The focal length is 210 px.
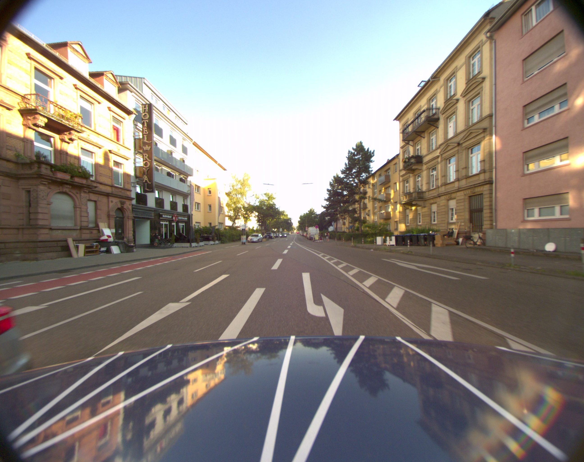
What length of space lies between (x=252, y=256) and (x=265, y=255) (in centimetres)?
91

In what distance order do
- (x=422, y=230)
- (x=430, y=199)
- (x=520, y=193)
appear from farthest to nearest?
(x=430, y=199), (x=422, y=230), (x=520, y=193)

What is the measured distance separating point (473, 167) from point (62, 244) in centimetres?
2968

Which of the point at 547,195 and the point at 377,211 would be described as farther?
the point at 377,211

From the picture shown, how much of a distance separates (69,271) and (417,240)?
23.9m

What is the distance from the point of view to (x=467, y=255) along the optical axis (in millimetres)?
12930

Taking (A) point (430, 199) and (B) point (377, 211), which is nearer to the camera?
(A) point (430, 199)

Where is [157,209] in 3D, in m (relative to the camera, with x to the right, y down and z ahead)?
(-15.21, -2.68, 22.93)

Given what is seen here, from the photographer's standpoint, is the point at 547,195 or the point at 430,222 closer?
the point at 547,195

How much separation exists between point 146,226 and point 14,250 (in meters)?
10.5

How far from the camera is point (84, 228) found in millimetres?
14125

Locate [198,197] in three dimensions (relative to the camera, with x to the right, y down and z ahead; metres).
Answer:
(-15.08, -5.62, 32.75)

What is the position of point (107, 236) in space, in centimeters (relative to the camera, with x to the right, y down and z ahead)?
(-1430, 25, 1583)

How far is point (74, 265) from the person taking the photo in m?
11.3

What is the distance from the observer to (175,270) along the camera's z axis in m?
9.88

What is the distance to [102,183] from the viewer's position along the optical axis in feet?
54.7

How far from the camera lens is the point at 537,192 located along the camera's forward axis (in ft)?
39.4

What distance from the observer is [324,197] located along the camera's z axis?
51.7 metres

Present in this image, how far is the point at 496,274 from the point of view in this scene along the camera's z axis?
25.9 ft

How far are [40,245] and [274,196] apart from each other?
108ft

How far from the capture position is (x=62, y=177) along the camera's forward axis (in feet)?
40.8

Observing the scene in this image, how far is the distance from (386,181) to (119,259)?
32.1 metres

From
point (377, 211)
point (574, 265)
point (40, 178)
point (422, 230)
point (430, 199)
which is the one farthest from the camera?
point (377, 211)
